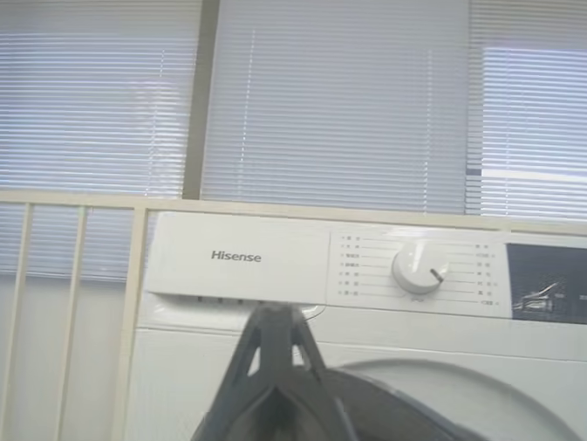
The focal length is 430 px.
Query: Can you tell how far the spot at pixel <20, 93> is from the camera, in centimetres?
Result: 133.2 centimetres, roughly.
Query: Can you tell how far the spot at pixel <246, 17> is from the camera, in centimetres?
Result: 136.1 centimetres, roughly.
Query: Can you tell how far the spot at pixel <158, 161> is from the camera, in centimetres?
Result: 128.0 centimetres, roughly.
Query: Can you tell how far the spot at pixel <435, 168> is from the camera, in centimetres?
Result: 125.4 centimetres, roughly.
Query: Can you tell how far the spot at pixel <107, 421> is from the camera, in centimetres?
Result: 108.4 centimetres, roughly.
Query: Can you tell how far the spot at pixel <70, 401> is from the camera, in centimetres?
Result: 109.6 centimetres, roughly.
